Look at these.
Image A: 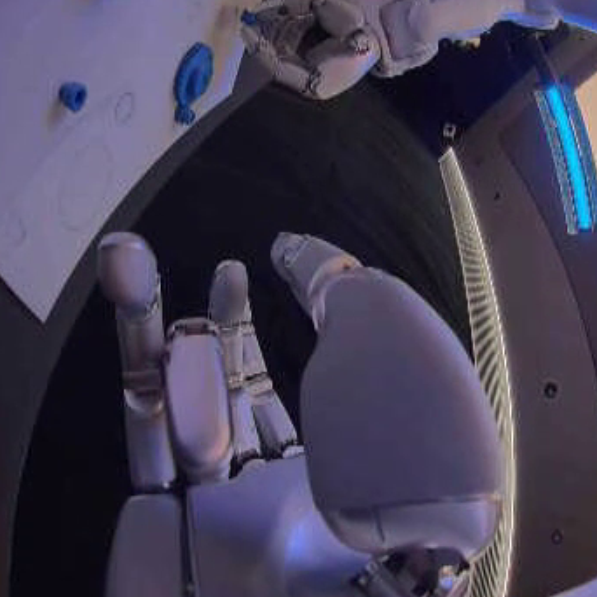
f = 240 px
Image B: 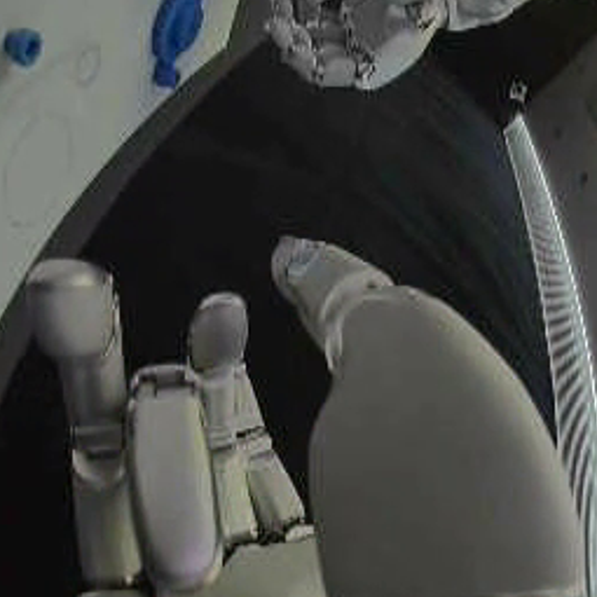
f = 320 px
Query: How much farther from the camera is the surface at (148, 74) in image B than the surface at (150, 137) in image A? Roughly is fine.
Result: 35 millimeters
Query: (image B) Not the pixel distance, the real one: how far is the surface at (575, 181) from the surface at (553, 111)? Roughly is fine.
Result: 839 millimeters
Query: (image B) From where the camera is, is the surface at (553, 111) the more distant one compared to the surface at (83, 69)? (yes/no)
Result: Yes
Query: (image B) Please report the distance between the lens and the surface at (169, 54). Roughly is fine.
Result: 241 millimeters
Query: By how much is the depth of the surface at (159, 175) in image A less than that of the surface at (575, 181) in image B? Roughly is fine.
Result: 1628 millimeters
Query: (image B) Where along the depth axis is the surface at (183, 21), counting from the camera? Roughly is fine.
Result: 228 millimeters
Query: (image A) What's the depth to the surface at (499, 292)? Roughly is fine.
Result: 1665 millimeters
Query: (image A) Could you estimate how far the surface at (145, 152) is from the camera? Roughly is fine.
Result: 218 millimeters
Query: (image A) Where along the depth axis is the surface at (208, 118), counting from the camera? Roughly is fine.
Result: 365 millimeters
